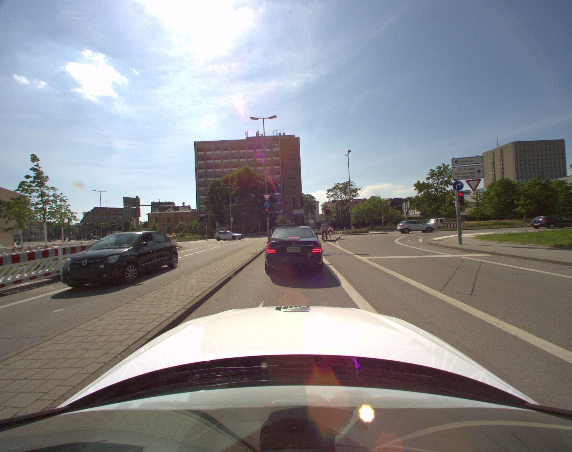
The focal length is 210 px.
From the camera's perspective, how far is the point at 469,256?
9.41 meters

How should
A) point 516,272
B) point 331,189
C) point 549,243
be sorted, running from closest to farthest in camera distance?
1. point 516,272
2. point 549,243
3. point 331,189

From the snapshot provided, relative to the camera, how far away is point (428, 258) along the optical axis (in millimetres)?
9032

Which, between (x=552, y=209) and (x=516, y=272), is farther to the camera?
(x=552, y=209)

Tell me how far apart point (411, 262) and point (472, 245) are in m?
6.71

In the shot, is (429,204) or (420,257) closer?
(420,257)

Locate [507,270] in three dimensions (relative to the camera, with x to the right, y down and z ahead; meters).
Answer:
(6.65, 1.40, 6.56)

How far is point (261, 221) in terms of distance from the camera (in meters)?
60.1

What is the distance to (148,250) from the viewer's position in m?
7.25

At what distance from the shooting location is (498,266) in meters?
7.16

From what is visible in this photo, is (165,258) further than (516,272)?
Yes

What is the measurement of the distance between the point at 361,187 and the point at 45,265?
246 feet

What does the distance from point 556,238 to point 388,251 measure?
892 centimetres

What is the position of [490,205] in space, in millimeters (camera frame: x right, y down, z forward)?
(51311, -4828, 54751)

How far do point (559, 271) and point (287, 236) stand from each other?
804 centimetres

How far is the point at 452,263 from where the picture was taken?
7.94 meters

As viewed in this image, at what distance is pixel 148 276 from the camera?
7072 mm

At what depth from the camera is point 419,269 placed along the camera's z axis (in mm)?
7022

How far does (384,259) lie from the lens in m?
9.14

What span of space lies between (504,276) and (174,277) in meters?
9.47

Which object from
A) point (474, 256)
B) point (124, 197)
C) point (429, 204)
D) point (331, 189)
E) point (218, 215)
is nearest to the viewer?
point (474, 256)

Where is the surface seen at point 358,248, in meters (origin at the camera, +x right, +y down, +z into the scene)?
(4.39, 1.50, 13.83)

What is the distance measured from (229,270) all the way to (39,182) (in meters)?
12.8
